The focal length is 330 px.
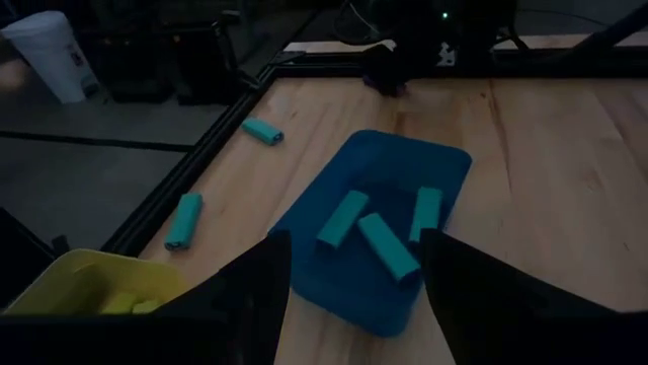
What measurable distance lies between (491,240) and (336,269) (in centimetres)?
15.4

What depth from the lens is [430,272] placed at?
9.6 cm

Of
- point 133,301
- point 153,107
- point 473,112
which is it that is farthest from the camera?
point 153,107

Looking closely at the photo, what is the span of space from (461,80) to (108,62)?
2833 millimetres

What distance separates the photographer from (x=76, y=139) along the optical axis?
234.5 cm

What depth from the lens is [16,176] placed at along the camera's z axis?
208.8cm

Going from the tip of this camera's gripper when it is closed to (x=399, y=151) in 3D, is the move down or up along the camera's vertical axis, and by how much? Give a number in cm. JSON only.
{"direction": "up", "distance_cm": 5.5}

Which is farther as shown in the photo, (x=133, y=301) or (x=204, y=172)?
(x=204, y=172)

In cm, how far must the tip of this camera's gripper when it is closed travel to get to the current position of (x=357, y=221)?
23.2

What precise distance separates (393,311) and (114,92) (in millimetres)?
3121

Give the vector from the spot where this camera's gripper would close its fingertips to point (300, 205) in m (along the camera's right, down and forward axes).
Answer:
(-0.034, -0.001, 0.192)

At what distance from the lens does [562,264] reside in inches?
11.50

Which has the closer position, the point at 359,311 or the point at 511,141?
the point at 359,311

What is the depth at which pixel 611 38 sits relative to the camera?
479 mm

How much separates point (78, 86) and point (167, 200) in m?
3.179

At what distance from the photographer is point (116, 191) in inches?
72.83

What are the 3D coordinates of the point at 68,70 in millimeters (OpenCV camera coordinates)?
(-2131, -951, 2680)

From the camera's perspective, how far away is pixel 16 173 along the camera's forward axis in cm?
211.8

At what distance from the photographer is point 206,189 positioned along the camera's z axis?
1.419ft

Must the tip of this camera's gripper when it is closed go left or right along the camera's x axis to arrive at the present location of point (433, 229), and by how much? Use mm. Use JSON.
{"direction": "right", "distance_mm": 24}

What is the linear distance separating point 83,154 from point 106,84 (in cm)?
79.8

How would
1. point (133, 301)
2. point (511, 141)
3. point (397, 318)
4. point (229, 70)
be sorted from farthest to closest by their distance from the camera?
point (229, 70), point (511, 141), point (133, 301), point (397, 318)

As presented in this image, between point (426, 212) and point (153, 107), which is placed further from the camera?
point (153, 107)

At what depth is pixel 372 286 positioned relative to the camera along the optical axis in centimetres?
29.4

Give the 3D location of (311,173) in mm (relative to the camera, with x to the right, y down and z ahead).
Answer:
(-19, -15, 427)

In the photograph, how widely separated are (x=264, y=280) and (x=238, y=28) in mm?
4018

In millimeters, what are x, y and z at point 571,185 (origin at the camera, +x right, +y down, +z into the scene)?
(271, -1, 359)
